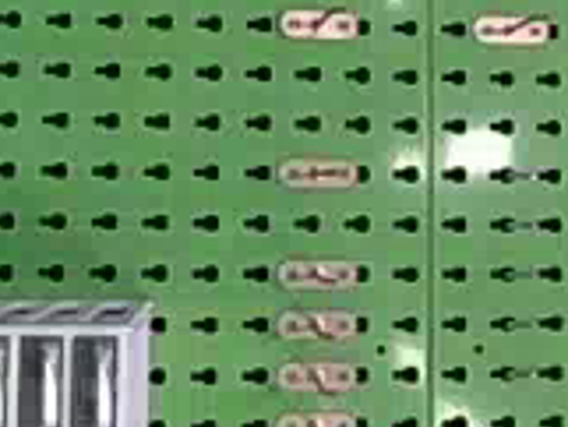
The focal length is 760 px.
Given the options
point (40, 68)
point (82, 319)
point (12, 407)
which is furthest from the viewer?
point (40, 68)

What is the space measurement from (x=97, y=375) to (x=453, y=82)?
454 mm

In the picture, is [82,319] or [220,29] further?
[220,29]

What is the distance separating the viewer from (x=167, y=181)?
0.748 meters

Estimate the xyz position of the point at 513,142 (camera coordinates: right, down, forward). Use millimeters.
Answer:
(233, -73, 770)

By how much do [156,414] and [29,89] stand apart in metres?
0.339

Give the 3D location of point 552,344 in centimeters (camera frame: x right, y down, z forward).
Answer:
(26.9, 13.0, 77.8)

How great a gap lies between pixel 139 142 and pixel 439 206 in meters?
0.305

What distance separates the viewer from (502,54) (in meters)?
0.767

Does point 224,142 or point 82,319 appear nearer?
point 82,319

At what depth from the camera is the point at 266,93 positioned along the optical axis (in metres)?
0.753

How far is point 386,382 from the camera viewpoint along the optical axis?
76.8 centimetres

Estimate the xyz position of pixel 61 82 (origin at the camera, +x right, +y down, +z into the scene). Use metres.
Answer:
(-0.218, -0.129, 0.739)

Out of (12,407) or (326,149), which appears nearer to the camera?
(12,407)

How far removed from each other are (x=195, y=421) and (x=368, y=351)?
18.1 cm

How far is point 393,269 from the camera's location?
77.0cm

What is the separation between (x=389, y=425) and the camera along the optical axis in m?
0.769

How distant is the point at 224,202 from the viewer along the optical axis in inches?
29.67

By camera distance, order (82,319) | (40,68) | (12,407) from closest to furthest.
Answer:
(12,407) → (82,319) → (40,68)

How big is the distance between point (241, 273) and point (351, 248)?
0.364 feet

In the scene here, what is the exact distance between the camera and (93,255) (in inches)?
29.41

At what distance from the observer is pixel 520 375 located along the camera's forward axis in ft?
2.561

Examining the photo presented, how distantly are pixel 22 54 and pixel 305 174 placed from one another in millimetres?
302
